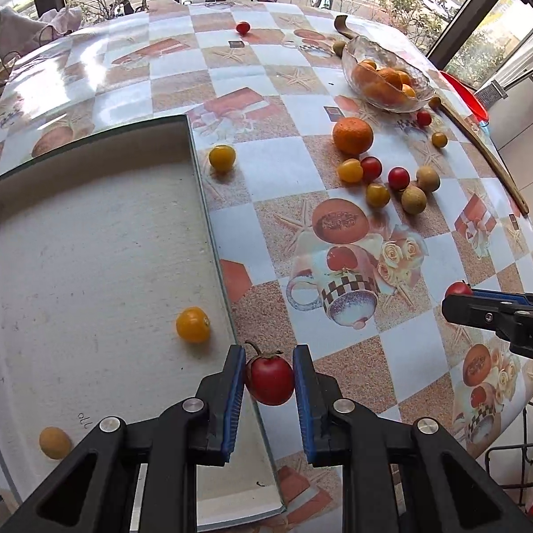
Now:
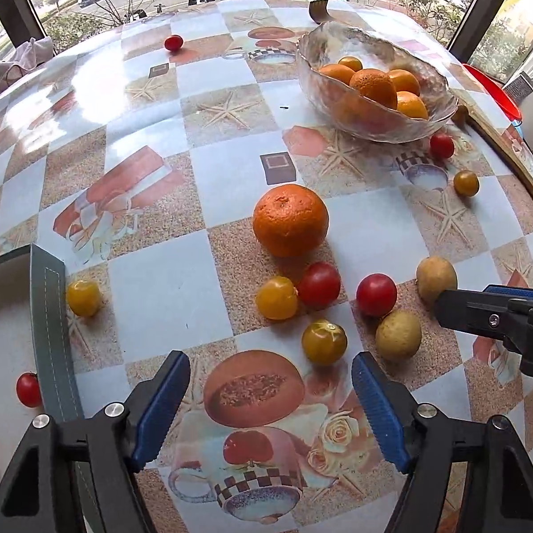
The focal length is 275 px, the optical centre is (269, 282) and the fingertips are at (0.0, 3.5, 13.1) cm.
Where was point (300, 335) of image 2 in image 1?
[363, 193]
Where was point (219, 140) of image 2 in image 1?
[297, 93]
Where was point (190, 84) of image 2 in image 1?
[265, 57]
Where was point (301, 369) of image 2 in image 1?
[365, 212]
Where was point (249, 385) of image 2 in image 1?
[338, 217]
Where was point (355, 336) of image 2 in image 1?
[390, 199]
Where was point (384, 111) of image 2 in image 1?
[397, 92]
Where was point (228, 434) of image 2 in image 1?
[329, 248]
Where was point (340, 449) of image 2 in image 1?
[395, 265]
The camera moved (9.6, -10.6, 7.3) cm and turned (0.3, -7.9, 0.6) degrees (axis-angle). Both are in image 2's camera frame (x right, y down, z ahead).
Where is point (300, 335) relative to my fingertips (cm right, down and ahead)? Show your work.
In image 1: (363, 193)
Lens distortion: too large to triangulate
Depth by eye ≈ 14.2 cm
Right of the camera = (x - centre x) * depth / focal length = (300 - 269) * 14.2 / 275 = 1.6 cm
Down from the camera = (y - centre y) * depth / focal length = (335 - 282) * 14.2 / 275 = 2.7 cm
From the fingertips = (right, down, depth) - fingertips = (1.6, 2.7, 14.2) - (0.0, 3.5, 13.1) = (1.6, -0.8, 1.1) cm
Between the fingers? maybe
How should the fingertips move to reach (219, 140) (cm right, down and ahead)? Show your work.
In image 1: (297, 93)
Lens distortion: too large to triangulate
Depth by eye ≈ 17.0 cm
Right of the camera ≈ -3.4 cm
Down from the camera ≈ -9.9 cm
From the fingertips = (right, down, depth) - fingertips = (-3.4, -9.9, 17.0) - (0.0, 3.5, 13.1) = (-3.4, -13.4, 3.9) cm
Between the fingers? no
